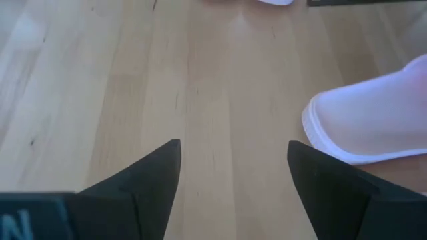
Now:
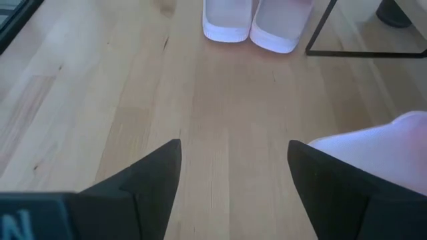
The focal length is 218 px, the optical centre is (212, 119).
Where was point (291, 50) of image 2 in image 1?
[291, 1]
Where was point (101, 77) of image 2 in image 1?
[88, 46]
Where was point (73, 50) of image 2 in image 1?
[55, 19]
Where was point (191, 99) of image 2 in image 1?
[185, 61]
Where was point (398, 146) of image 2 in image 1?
[407, 95]
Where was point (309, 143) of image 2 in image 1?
[312, 99]
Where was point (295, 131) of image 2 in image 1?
[297, 88]
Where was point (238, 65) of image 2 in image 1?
[234, 22]
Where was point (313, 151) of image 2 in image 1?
on the gripper
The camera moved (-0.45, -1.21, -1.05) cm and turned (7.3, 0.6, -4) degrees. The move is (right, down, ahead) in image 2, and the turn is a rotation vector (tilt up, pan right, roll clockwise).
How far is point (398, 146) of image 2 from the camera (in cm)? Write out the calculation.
Same point in image 1: (407, 95)
Lens distortion: small
With the camera's turn undone = (407, 95) rotated by (-7.3, -0.6, 4) degrees = (403, 136)
Parallax in y = 136 − 146 = -10 px
Pixels from centre = 136 − 119 = 17 px
Depth = (focal length × move down − pixels from centre × move ahead) / parallax = (218 × (-1.21) − 17 × (-1.05)) / (-10) = (-263.78 − (-17.85)) / (-10) = -245.93 / (-10) = 24.6 cm
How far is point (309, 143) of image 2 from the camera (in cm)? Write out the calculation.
Same point in image 1: (312, 99)
Lens distortion: small
With the camera's turn undone = (312, 99) rotated by (-7.3, -0.6, 4) degrees = (309, 134)
Parallax in y = 134 − 143 = -9 px, too small to triangulate
Estimated depth ≈ 26.0 cm
